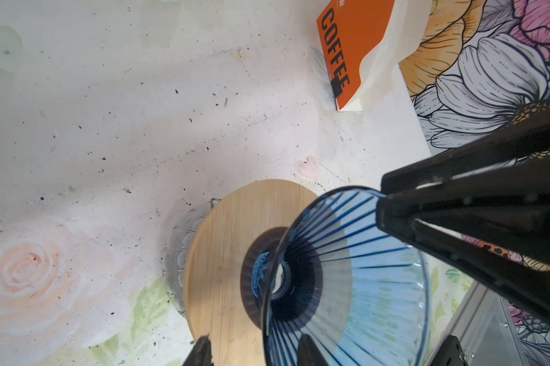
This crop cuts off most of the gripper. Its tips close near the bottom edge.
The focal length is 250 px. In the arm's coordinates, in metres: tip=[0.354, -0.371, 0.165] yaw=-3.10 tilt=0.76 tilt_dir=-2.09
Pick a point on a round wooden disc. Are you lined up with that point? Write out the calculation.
Round wooden disc: pixel (265, 206)
Going straight down, the gripper lands at: (218, 325)
Error right in the image ≈ 0.029 m
Error up in the image ≈ 0.063 m
Image right, in the arm's axes = (cos(yaw), sin(yaw)) = (cos(-3.10), sin(-3.10)) = (-0.999, -0.042)
Image up, in the arm's axes = (-sin(yaw), cos(yaw)) = (0.042, -0.999)
Move = error right × image right + error up × image up = 0.029 × (-0.999, -0.042) + 0.063 × (0.042, -0.999) = (-0.026, -0.064) m
Target = tip + move = (0.354, -0.371) + (-0.026, -0.064) = (0.328, -0.435) m
Distance to move = √((-0.026)² + (-0.064)²) = 0.069 m
Lined up (within 0.02 m)? 0.069 ≥ 0.02, so no
